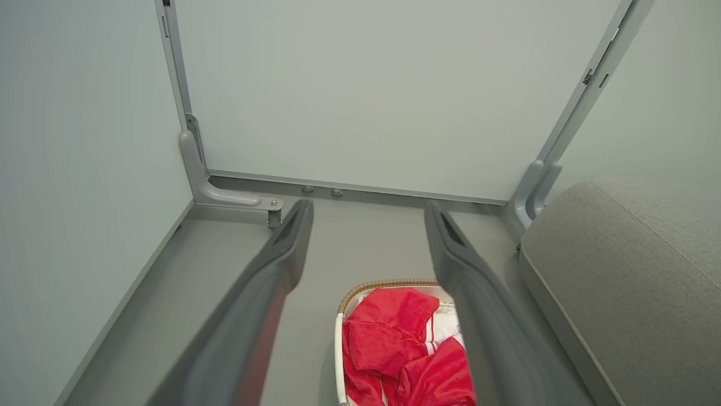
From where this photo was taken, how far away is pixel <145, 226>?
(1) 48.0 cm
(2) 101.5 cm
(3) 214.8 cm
1

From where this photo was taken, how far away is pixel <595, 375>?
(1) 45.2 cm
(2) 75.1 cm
1

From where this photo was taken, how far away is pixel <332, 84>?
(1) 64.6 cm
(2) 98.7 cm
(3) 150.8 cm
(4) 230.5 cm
1

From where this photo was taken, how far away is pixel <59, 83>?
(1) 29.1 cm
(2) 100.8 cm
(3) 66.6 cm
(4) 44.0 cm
1

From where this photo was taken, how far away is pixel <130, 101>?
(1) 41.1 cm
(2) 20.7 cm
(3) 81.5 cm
1

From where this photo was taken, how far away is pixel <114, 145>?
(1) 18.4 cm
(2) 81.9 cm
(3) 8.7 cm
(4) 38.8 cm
4

